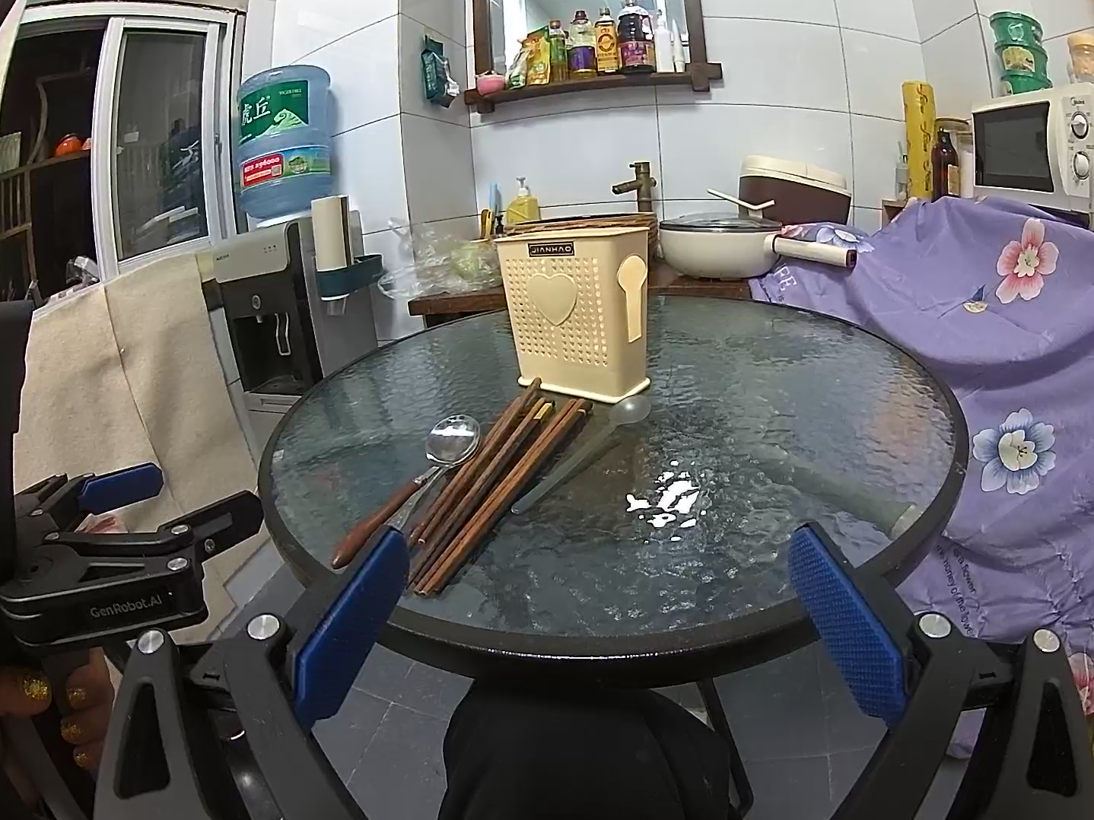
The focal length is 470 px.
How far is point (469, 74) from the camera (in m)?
1.218
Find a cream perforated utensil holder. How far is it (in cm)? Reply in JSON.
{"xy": [577, 286], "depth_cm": 40.6}
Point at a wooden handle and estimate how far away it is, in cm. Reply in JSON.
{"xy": [399, 496], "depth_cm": 29.6}
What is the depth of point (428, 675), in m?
0.859
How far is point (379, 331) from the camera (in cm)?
119.3
